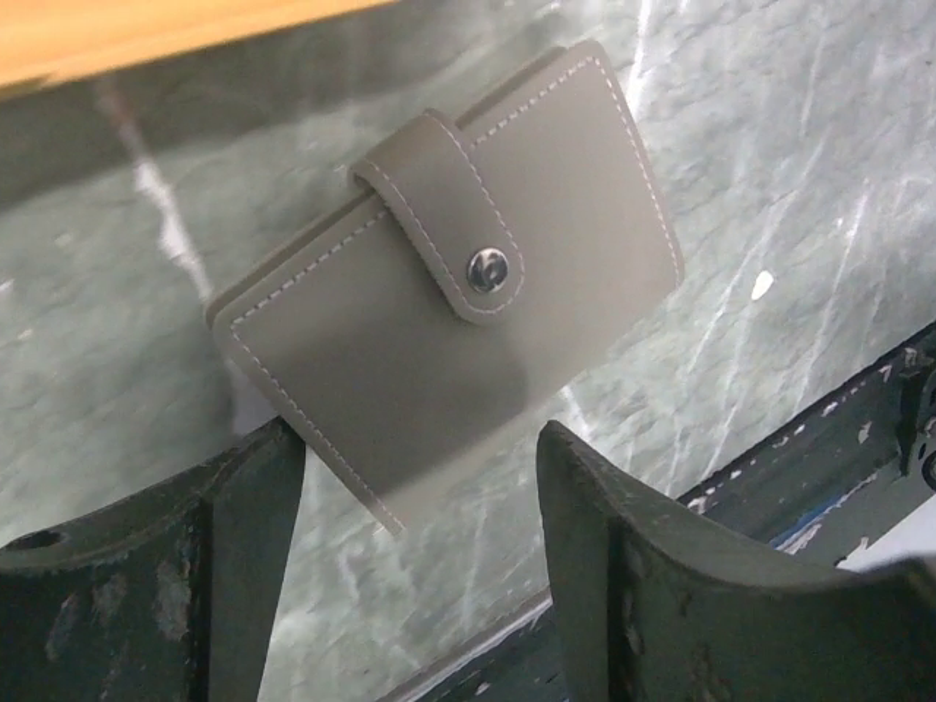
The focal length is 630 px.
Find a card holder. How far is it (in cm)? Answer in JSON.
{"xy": [443, 300], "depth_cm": 13.7}
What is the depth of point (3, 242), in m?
0.112
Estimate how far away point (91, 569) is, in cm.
6.2
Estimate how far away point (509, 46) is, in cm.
14.5
